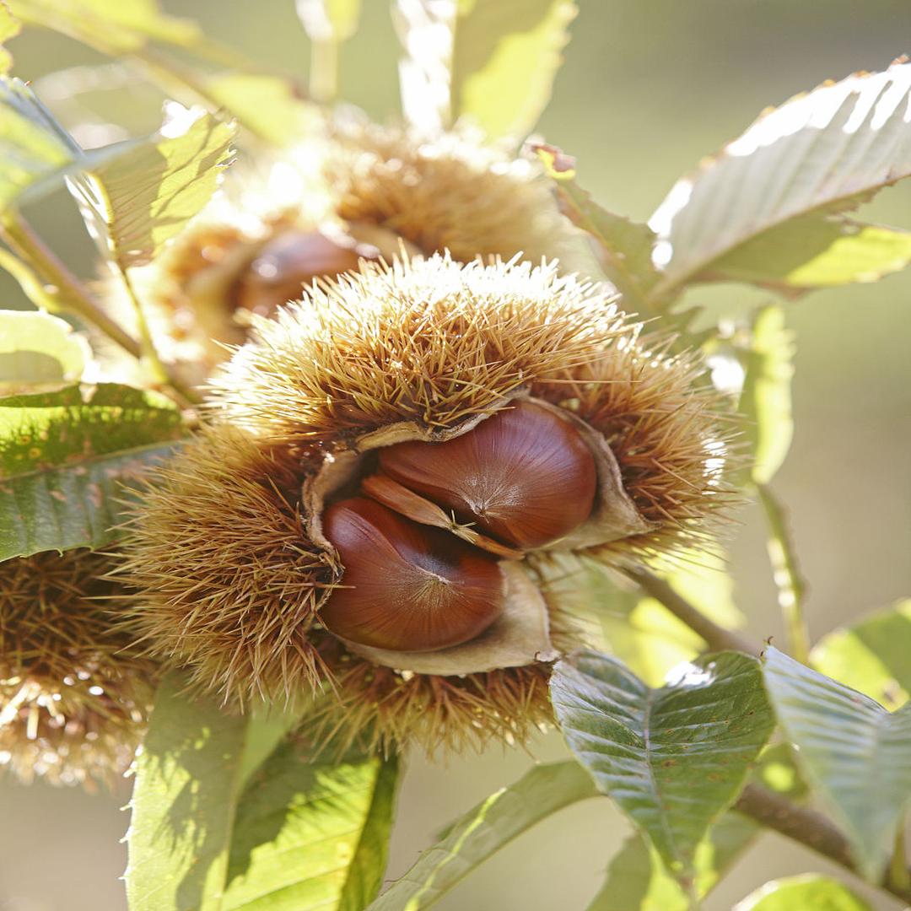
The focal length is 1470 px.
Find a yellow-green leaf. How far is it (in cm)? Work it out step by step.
Pixel: (769, 394)
Endpoints: (765, 482), (771, 304)
Apparent size = √((771 - 765)² + (482 - 304)²) = 178 px
Real size ≈ 3.0 cm
Distance = focal length × real size / apparent size = 1470 × 3.0 / 178 = 24.8 cm
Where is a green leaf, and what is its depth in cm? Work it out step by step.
Pixel: (665, 741)
Endpoints: (554, 671), (740, 788)
Apparent size = √((740 - 554)² + (788 - 671)²) = 220 px
Real size ≈ 2.6 cm
Distance = focal length × real size / apparent size = 1470 × 2.6 / 220 = 17.4 cm
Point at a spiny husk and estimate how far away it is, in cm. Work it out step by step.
Pixel: (353, 393)
Endpoints: (138, 625), (639, 333)
Apparent size = √((639 - 138)² + (625 - 333)²) = 580 px
Real size ≈ 7.7 cm
Distance = focal length × real size / apparent size = 1470 × 7.7 / 580 = 19.5 cm
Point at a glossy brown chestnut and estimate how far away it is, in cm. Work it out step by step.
Pixel: (505, 475)
Endpoints: (380, 462), (596, 482)
Apparent size = √((596 - 380)² + (482 - 462)²) = 217 px
Real size ≈ 2.9 cm
Distance = focal length × real size / apparent size = 1470 × 2.9 / 217 = 19.6 cm
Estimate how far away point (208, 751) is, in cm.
20.6
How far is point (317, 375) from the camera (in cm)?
19.2
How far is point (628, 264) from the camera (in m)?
0.22
